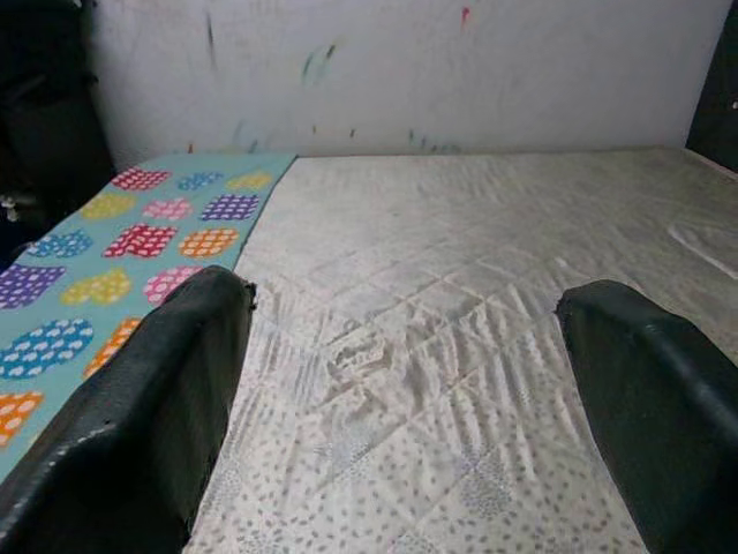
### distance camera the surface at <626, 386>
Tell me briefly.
The distance from the camera to the surface at <626, 386> is 79 millimeters.

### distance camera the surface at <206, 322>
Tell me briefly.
The distance from the camera to the surface at <206, 322> is 78 millimeters.

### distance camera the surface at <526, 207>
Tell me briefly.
The distance from the camera to the surface at <526, 207> is 1120 millimeters.

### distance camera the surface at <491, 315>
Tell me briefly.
The distance from the camera to the surface at <491, 315> is 772 millimeters.

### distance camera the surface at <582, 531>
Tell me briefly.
The distance from the camera to the surface at <582, 531> is 473 millimeters.

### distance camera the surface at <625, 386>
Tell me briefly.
The distance from the camera to the surface at <625, 386> is 79 millimeters.

